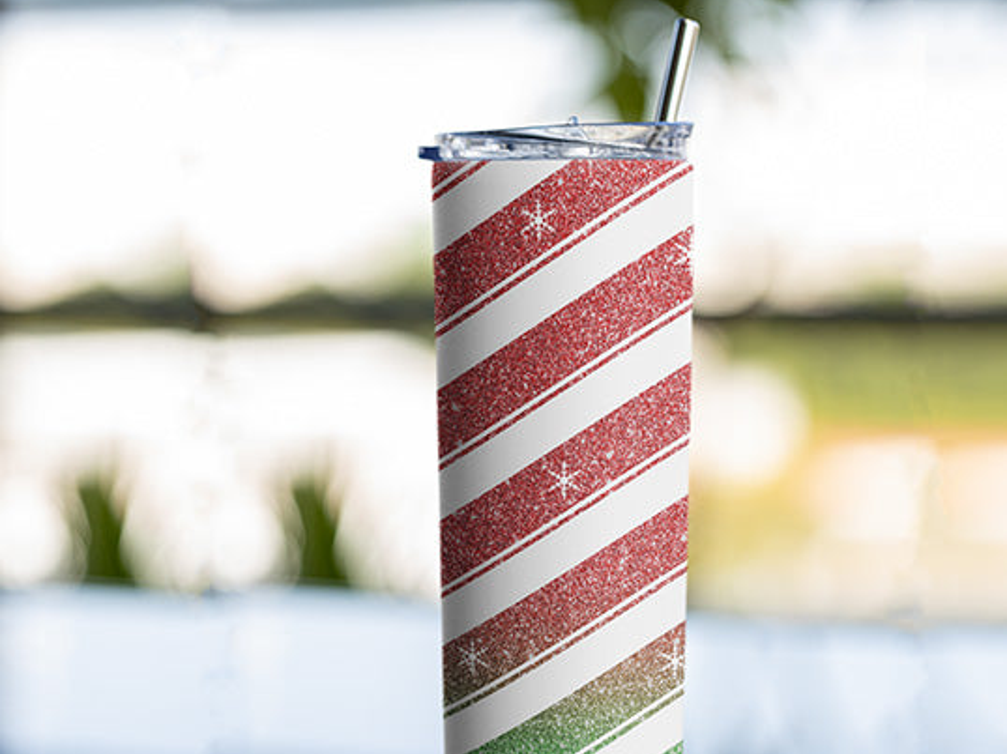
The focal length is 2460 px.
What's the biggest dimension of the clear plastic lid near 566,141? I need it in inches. approx. 2.9 inches
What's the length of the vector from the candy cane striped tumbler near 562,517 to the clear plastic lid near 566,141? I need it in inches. approx. 4.0 inches
